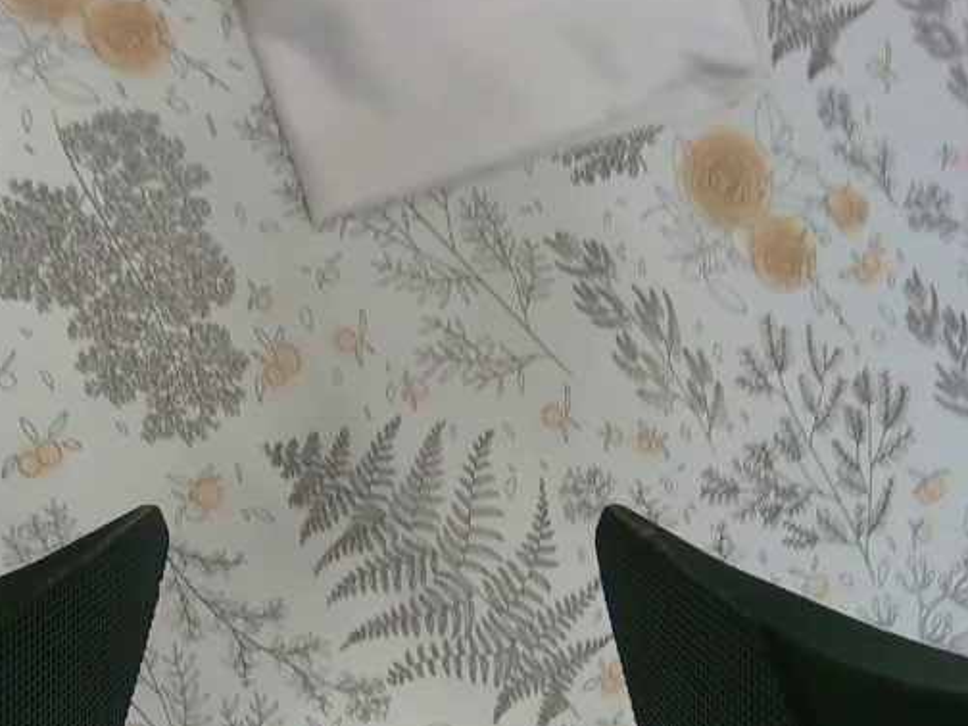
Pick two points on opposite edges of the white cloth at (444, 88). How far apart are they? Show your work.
True size ≈ 20.5 cm
Edges: (269, 88), (751, 88)
Size in the image = 751 - 269 = 482 px
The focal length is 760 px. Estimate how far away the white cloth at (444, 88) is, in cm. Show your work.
Depth = focal length · true size / size in the image = 760 · 20.5 / 482 = 32.3 cm
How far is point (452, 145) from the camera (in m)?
0.30
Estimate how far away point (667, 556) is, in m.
0.11
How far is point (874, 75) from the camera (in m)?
0.33
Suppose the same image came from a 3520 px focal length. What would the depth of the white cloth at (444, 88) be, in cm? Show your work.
Depth = focal length · true size / size in the image = 3520 · 20.5 / 482 = 149.7 cm
